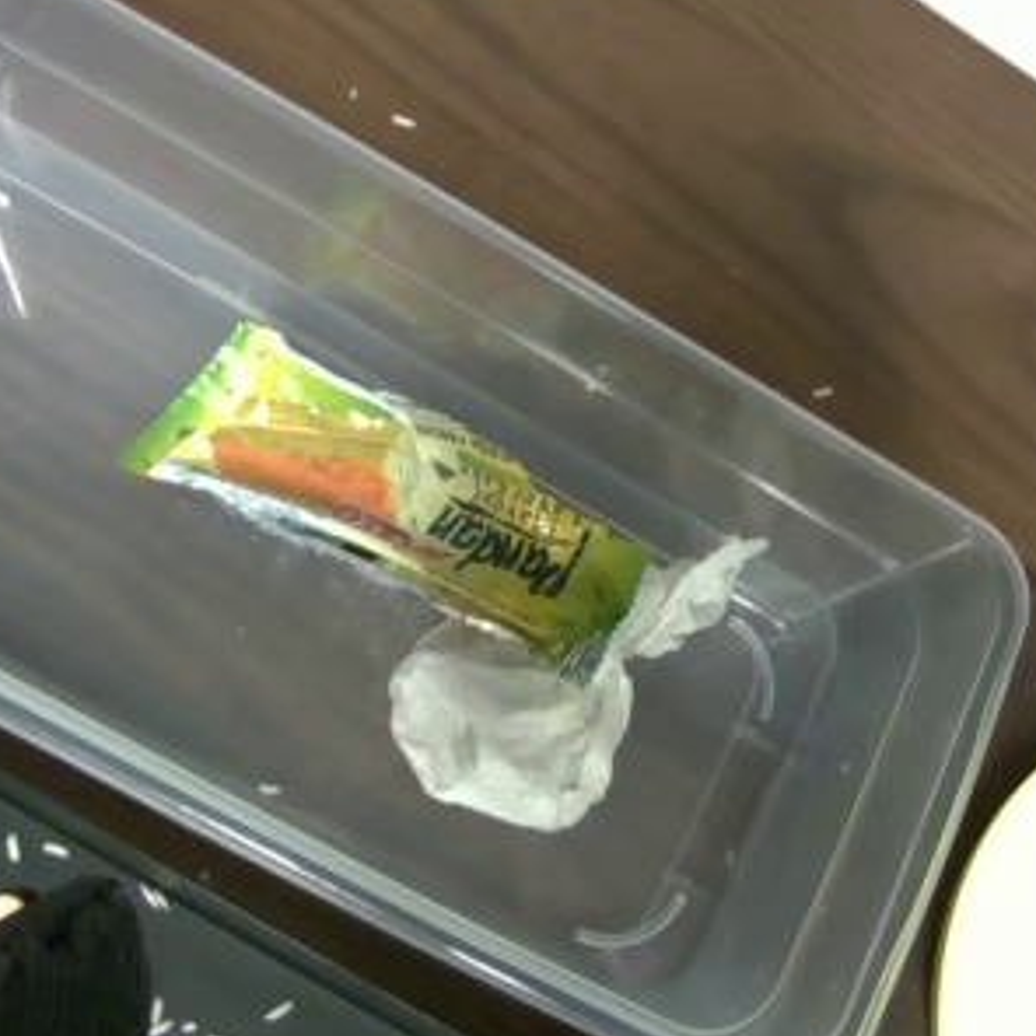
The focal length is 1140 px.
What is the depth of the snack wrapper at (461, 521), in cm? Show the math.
True span ≈ 13.4 cm
Opposite edges: (187, 392), (630, 601)
Span in the image = √((630 - 187)² + (601 - 392)²) = 490 px
Distance = focal length × true span / span in the image = 1140 × 13.4 / 490 = 31.2 cm
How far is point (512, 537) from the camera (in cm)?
29.2
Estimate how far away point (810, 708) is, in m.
0.331
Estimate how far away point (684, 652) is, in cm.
33.4
